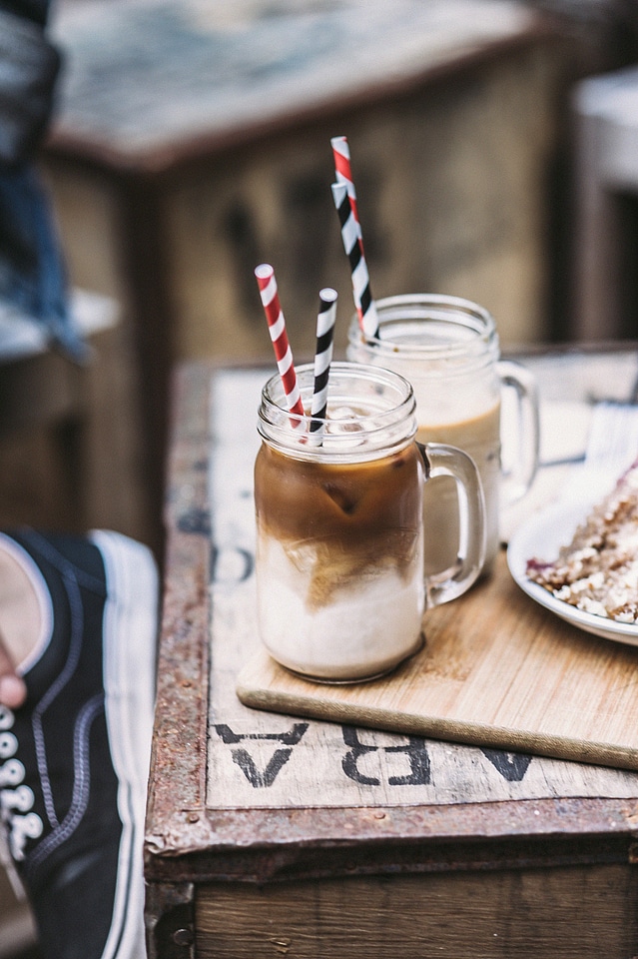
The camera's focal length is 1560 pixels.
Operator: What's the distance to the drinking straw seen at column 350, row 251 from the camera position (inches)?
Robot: 29.7in
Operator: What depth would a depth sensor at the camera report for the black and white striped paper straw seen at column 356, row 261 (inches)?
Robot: 30.1in
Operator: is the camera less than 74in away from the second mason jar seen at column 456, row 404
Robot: yes
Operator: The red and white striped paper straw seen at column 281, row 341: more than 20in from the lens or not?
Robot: yes
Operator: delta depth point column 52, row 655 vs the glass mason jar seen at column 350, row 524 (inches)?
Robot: 7.9in
